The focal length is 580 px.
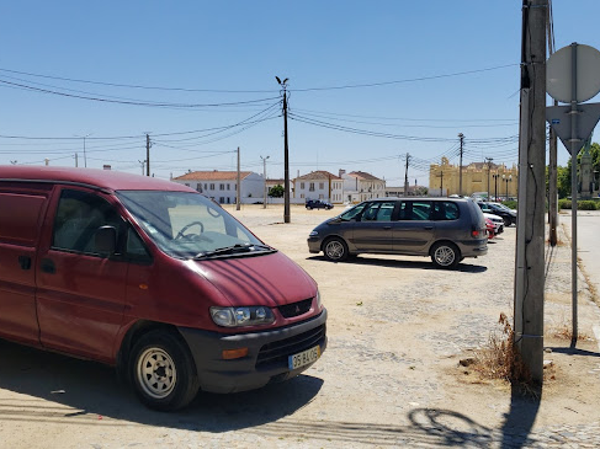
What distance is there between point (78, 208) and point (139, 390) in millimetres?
1662

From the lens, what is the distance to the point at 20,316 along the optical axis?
5.01m

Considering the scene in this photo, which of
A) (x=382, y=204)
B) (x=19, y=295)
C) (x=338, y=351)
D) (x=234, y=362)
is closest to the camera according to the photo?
(x=234, y=362)

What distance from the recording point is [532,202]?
5.29 metres

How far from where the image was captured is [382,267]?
14258mm

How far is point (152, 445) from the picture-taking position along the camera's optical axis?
3.88 m

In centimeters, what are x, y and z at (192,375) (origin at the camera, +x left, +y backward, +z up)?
(80, -429, -113)

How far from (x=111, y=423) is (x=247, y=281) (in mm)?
1452

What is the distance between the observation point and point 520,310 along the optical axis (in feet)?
17.6

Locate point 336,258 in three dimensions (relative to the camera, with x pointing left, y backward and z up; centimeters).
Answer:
(-97, -1537, -91)

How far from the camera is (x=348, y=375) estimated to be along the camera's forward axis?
5.64 m

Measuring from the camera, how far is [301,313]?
15.6 feet

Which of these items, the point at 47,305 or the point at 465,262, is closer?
the point at 47,305

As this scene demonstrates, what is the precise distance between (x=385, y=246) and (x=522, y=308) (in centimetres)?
941

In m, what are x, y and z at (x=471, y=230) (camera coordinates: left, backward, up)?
(-4.06, -14.02, -0.15)

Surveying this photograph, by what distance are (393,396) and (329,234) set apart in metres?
10.4

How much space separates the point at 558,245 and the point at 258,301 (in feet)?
69.2

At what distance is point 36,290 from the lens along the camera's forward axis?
193 inches

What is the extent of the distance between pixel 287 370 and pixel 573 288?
4011 mm

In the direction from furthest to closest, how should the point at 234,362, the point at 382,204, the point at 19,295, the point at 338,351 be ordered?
the point at 382,204, the point at 338,351, the point at 19,295, the point at 234,362

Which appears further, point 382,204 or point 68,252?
point 382,204

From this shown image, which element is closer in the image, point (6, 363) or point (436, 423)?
point (436, 423)

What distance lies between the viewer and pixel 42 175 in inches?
206
